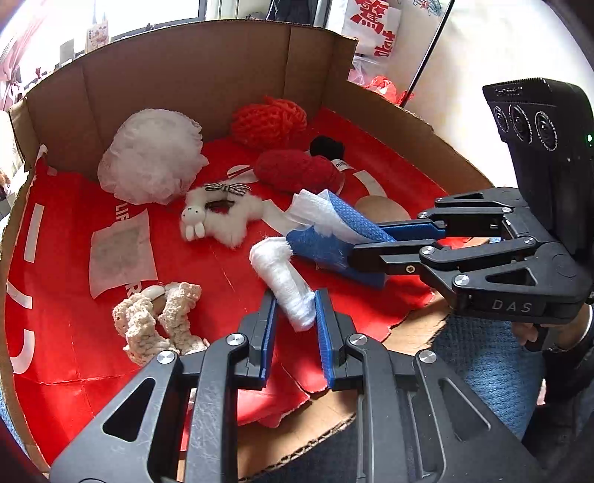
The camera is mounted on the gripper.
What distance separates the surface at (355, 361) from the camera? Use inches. The surface at (355, 361) is at a depth of 2.8 inches.
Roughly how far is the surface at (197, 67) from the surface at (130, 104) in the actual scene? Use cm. Taking depth into account, the surface at (197, 67) and the surface at (130, 104) are 7.2 centimeters apart.
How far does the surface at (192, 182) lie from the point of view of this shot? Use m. From the lens, the surface at (192, 182) is about 0.174 meters away.
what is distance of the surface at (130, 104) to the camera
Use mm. The depth of the surface at (130, 104) is 142 millimeters.
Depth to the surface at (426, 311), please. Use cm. The distance between the lens and the surface at (426, 311) is 11.4 centimeters.
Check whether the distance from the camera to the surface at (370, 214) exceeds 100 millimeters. yes
